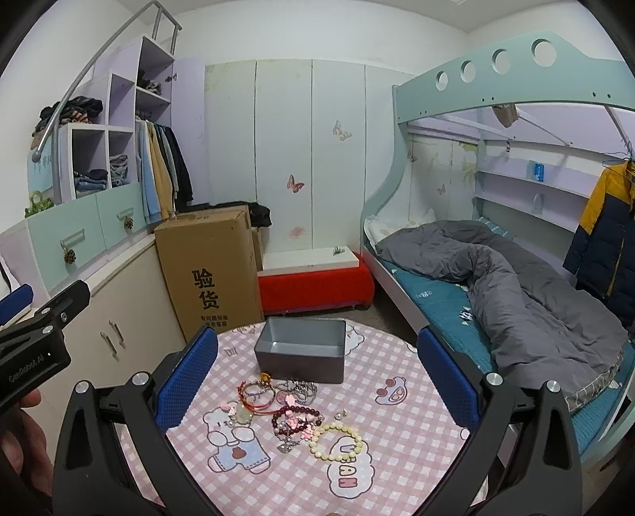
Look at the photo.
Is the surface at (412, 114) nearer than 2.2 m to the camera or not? Yep.
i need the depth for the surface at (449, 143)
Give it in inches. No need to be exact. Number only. 67
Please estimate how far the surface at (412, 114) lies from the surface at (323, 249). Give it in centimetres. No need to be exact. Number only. 118
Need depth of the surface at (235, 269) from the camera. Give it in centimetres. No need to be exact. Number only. 110
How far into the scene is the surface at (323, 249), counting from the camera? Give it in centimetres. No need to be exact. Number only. 184
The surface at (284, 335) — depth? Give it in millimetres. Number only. 455
